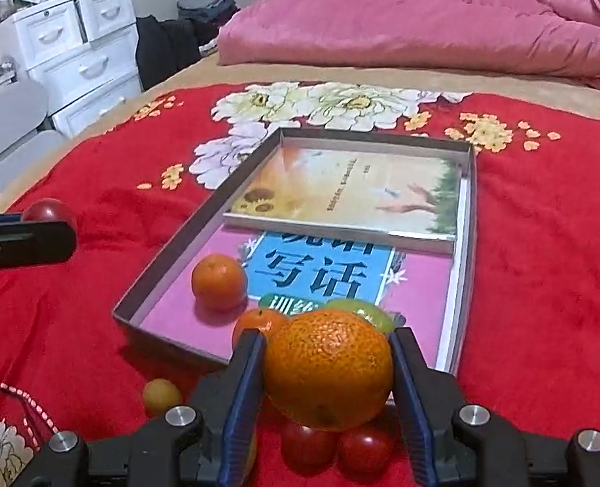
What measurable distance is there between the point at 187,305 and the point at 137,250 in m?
0.119

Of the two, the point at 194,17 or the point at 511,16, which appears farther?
the point at 194,17

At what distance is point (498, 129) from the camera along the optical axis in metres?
0.431

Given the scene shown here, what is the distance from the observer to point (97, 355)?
0.270 meters

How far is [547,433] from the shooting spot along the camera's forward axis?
0.175 metres

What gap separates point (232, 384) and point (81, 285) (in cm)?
31.0

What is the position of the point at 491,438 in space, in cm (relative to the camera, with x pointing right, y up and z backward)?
(3.6, -3.8, -6.4)

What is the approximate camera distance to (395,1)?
0.771 metres

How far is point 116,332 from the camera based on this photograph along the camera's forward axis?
286mm

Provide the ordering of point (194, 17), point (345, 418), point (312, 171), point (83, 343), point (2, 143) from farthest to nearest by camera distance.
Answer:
point (194, 17)
point (2, 143)
point (312, 171)
point (83, 343)
point (345, 418)

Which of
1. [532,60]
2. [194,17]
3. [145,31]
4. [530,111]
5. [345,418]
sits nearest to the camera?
[345,418]

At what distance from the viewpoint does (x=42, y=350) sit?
28.1cm

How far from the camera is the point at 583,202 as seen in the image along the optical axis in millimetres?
309

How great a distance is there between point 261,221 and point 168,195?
12.8 cm

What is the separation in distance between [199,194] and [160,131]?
0.220 metres

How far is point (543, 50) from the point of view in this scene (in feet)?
1.895

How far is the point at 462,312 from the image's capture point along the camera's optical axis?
0.764 feet

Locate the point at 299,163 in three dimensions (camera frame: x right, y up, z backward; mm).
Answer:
(-1, 87, -429)

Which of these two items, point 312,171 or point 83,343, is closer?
point 83,343

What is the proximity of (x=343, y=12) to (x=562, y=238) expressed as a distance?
71.2 centimetres

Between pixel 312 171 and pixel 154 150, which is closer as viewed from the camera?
pixel 312 171

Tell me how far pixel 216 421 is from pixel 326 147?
0.399 meters

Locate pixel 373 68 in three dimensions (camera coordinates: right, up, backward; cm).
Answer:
(13.7, 33.6, -71.2)
